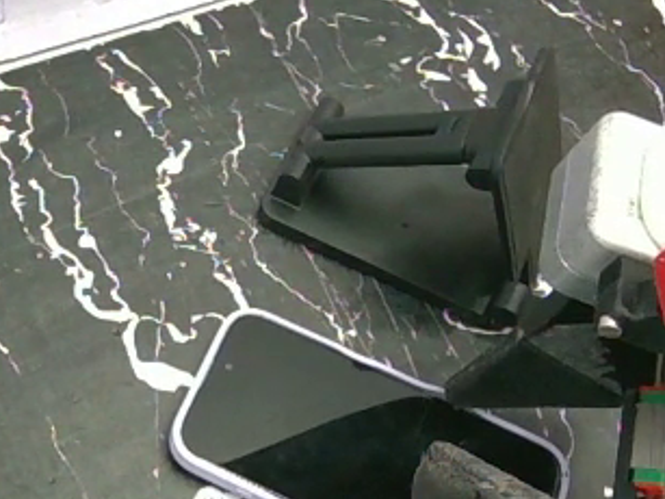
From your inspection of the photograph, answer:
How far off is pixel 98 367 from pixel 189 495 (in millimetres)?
65

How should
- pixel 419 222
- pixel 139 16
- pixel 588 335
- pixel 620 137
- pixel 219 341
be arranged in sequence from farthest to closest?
pixel 139 16 → pixel 419 222 → pixel 219 341 → pixel 588 335 → pixel 620 137

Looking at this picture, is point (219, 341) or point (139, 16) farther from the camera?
point (139, 16)

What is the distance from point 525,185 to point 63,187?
19.4 centimetres

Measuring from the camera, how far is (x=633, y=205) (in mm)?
232

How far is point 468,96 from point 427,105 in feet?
0.07

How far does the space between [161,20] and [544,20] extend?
0.20m

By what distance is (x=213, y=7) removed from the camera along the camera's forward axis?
0.49 meters

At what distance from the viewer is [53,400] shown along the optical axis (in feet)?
1.19

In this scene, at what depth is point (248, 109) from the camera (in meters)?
0.46

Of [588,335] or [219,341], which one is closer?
[588,335]

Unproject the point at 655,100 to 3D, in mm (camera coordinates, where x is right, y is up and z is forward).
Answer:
(157, 72, 518)

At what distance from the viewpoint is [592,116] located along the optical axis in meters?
0.50

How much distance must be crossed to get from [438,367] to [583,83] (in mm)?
184

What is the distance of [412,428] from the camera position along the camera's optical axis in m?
0.39

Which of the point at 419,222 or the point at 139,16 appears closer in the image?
the point at 419,222

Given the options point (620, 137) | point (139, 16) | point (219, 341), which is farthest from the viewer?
point (139, 16)

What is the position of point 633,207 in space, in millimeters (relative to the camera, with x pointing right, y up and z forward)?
(66, 9, 231)

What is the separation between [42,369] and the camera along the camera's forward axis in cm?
36.8

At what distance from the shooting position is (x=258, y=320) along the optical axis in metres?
0.39

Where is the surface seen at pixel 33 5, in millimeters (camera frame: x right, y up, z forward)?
(-144, 118, 444)

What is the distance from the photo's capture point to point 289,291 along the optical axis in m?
0.41

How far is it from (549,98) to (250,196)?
0.13m
